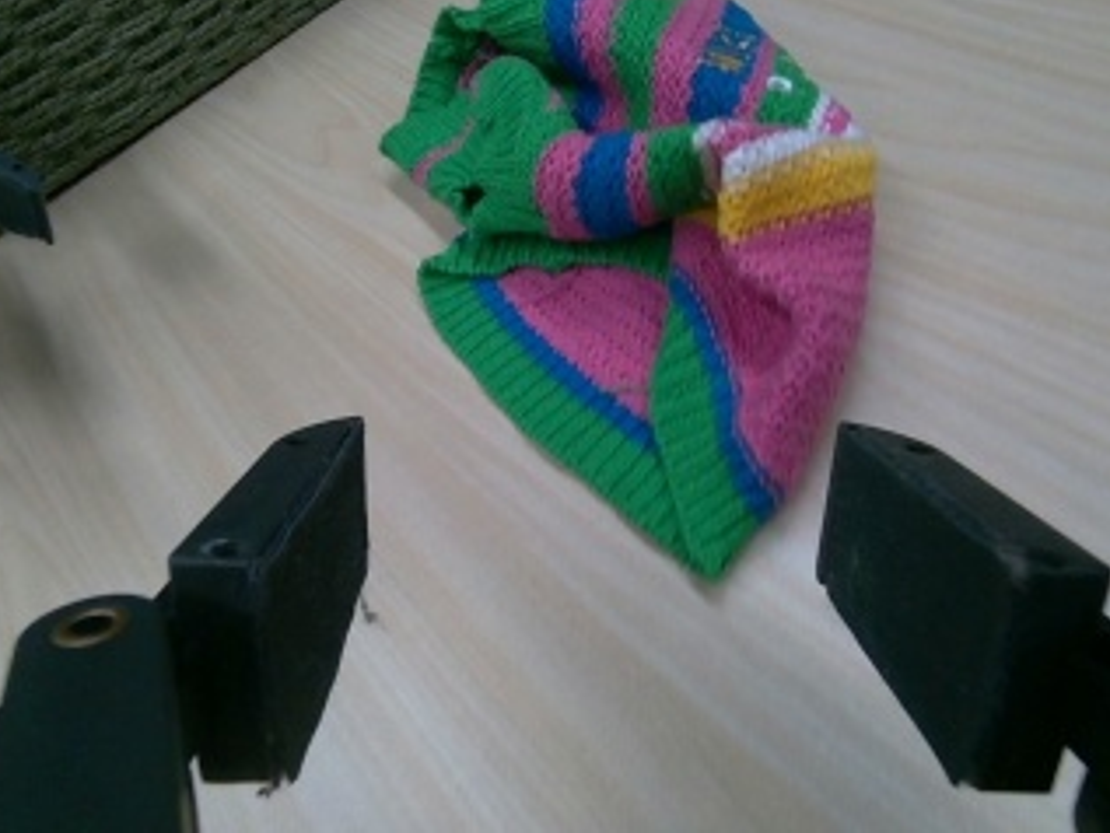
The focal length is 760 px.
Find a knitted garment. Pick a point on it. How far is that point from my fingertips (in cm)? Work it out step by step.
Where the fingertips would meet: at (581, 457), depth ≈ 11.2 cm
Knitted garment: at (642, 159), depth ≈ 19.1 cm
Forward = object depth - fingertip depth = 19.1 - 11.2 = 7.9 cm
Right of the fingertips ≈ 2.2 cm
Down from the fingertips ≈ -7.0 cm
Straight-line distance = sqrt(forward^2 + right^2 + down^2) = sqrt(7.9^2 + 2.2^2 + (-7.0)^2) = 10.8 cm
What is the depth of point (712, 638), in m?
0.17
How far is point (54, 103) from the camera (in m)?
0.33
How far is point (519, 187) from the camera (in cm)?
21.3
